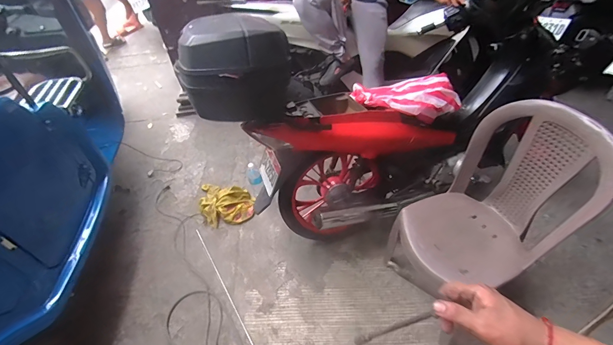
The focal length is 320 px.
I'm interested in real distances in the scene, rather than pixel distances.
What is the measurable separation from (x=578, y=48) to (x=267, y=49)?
2182mm

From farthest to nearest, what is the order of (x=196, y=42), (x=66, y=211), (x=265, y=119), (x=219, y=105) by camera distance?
(x=66, y=211), (x=265, y=119), (x=219, y=105), (x=196, y=42)

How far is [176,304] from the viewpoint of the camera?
1.537 meters

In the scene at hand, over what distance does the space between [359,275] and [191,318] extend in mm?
821

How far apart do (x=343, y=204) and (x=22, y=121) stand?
51.29 inches

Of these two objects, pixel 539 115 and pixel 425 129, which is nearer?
pixel 539 115

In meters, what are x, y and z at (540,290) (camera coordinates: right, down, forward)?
(1.031, 0.517, 1.391)

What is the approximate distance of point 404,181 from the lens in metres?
1.615

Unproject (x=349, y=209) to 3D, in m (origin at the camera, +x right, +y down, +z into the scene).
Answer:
(0.206, 0.174, 1.504)

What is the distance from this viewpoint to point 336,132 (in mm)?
1217

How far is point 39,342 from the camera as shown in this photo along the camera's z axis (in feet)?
3.762

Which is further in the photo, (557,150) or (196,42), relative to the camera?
(557,150)

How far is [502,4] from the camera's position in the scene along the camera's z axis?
123.0 cm

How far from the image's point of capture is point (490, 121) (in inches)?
43.38

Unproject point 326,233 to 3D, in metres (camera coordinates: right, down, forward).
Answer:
(0.103, 0.311, 1.603)

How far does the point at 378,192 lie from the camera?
1.634 meters

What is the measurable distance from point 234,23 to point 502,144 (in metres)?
1.454

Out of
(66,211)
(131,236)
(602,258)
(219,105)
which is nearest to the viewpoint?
(219,105)

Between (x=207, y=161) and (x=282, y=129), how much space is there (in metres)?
1.209

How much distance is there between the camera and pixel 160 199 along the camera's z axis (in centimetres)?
199.0

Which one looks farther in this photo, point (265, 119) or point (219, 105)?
point (265, 119)

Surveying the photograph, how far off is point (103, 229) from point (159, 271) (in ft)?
1.507

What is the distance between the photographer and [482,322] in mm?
390
